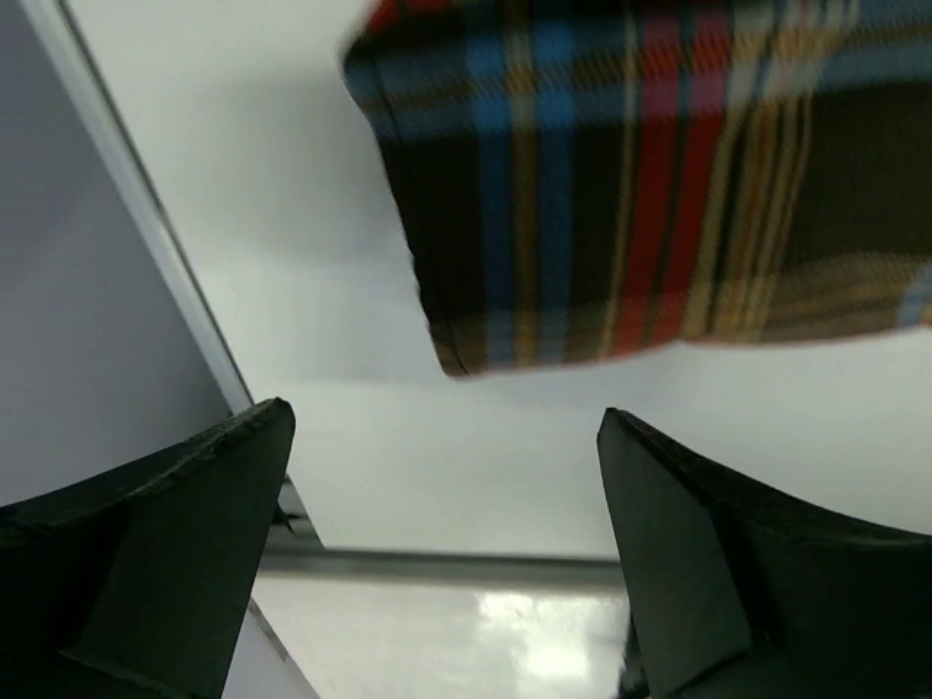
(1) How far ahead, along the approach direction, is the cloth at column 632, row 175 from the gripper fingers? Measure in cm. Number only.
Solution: 4.5
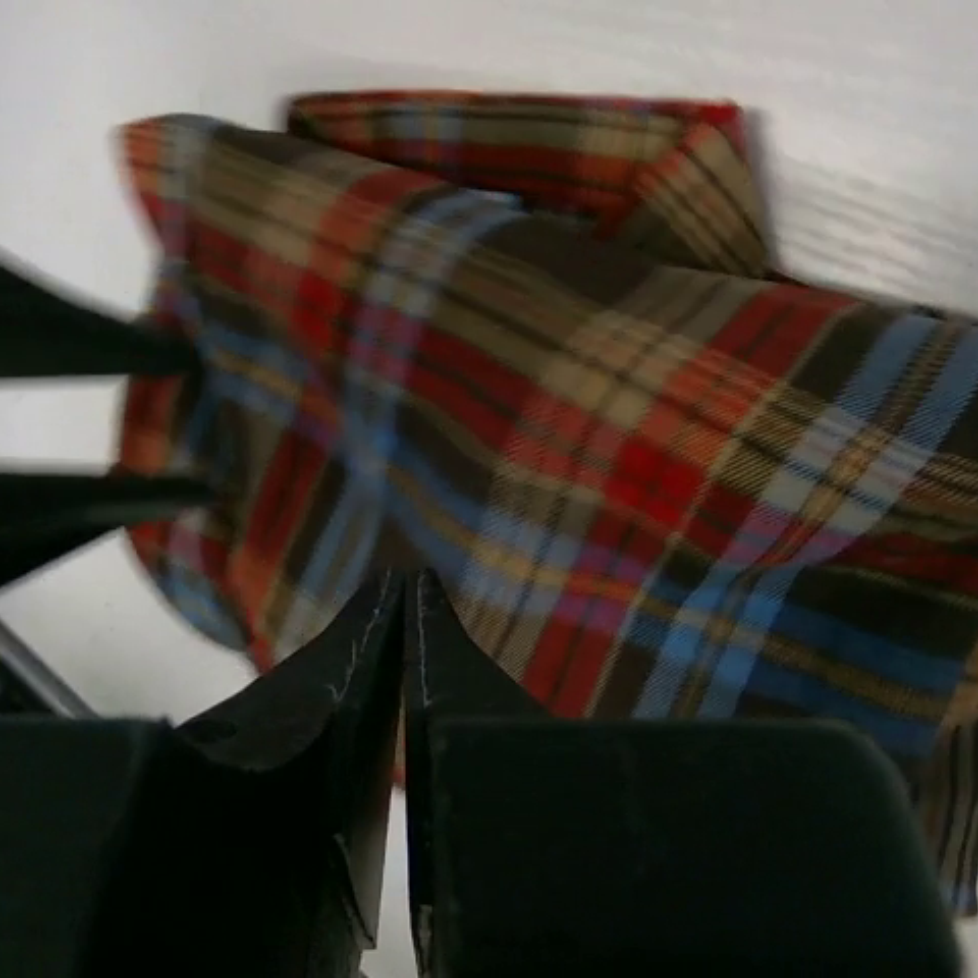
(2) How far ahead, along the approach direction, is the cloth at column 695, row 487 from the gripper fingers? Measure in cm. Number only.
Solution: 2.7
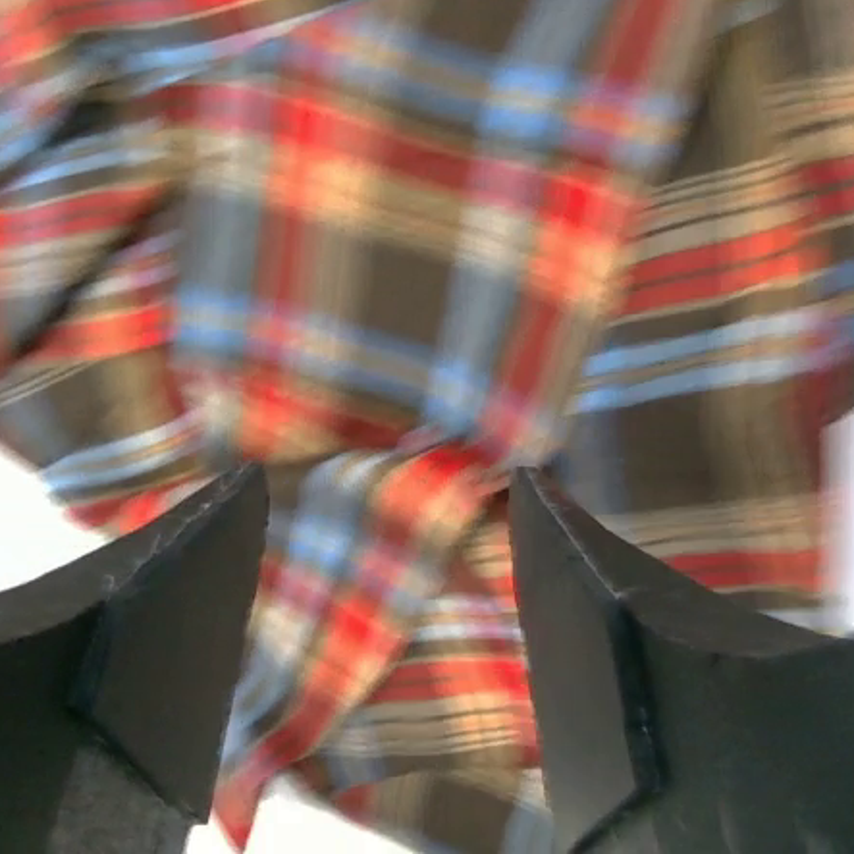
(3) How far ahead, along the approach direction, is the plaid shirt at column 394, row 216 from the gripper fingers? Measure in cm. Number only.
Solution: 16.0
